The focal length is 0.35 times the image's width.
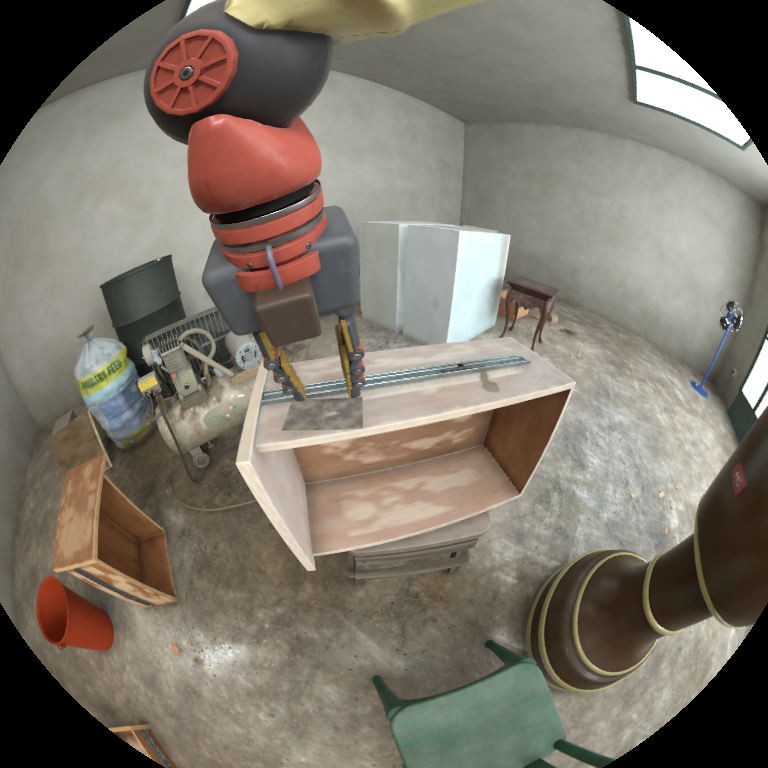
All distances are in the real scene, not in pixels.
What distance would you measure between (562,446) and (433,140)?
4.218 m

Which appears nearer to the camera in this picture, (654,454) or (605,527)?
(605,527)

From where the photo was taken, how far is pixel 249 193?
7.7 cm

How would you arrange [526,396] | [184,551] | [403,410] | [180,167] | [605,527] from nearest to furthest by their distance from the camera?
[403,410]
[526,396]
[184,551]
[605,527]
[180,167]

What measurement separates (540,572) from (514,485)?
52.1 centimetres

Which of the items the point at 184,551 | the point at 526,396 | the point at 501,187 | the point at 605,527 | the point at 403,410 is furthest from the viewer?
the point at 501,187

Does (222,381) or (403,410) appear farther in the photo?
(222,381)

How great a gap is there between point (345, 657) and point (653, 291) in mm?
4648

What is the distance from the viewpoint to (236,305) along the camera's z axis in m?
0.135

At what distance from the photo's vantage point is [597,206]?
2237 millimetres

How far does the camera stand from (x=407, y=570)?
601 millimetres

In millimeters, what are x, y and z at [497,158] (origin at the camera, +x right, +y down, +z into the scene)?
(1806, -3588, 2885)

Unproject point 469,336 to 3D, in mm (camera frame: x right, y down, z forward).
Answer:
(680, -378, 2021)

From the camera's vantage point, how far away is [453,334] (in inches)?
71.42

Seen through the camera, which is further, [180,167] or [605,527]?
[180,167]

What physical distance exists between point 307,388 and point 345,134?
3.199 metres

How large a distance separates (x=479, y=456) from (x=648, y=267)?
4.022 meters

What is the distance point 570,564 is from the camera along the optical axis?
590 millimetres

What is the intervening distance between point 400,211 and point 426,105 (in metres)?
1.872

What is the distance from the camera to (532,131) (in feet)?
7.293

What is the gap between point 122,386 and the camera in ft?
3.037

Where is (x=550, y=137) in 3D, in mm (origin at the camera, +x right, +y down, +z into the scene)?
(2414, -3574, 2103)

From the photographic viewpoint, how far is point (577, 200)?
2412mm
